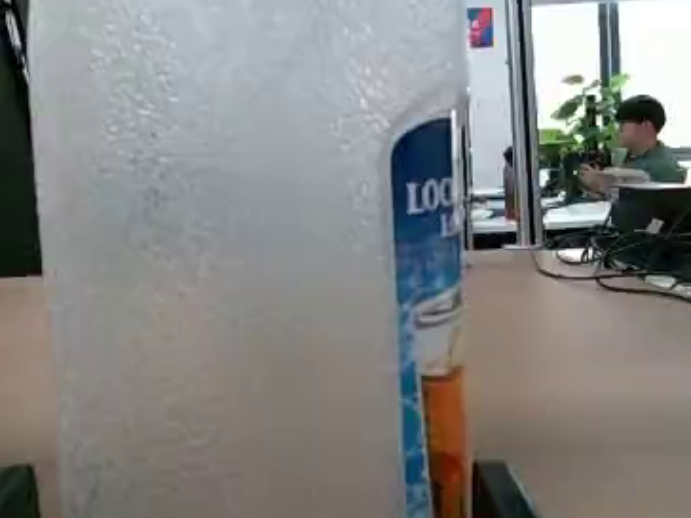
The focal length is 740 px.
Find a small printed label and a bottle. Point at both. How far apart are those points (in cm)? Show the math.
Small printed label: at (428, 217), depth ≈ 12.7 cm
Bottle: at (247, 18), depth ≈ 11.7 cm
Gap across the image ≈ 4.4 cm
Depth gap = 12.7 − 11.7 = 1.0 cm
Straight-line distance = √(gap across the image² + depth gap²) = √(4.4² + 1.0²) = 4.5 cm
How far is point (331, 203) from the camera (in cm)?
11.9
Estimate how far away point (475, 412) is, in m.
0.494
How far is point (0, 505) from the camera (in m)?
0.122
